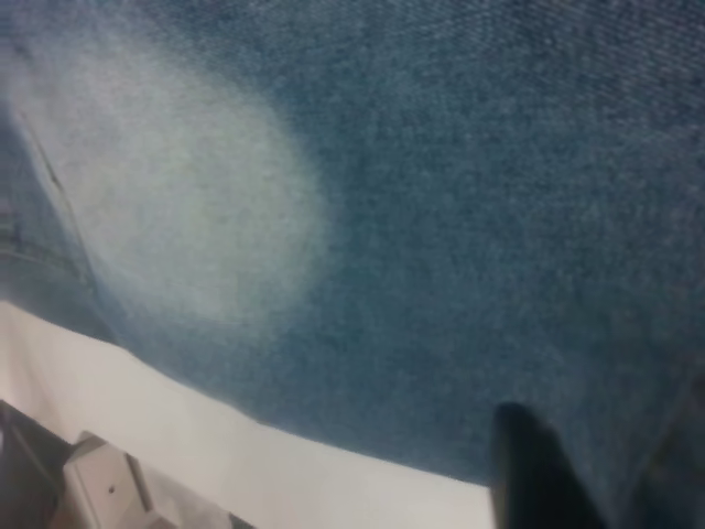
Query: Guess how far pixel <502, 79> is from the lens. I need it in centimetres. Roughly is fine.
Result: ~13 cm.
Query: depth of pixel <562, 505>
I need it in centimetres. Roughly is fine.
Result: ~9 cm.
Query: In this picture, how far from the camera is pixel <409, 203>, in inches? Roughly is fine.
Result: ~6 in.
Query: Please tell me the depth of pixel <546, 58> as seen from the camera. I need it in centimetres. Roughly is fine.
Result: ~12 cm.
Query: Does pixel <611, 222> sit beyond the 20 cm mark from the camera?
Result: No.
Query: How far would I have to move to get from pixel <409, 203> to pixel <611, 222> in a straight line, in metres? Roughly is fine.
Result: ~0.05 m.
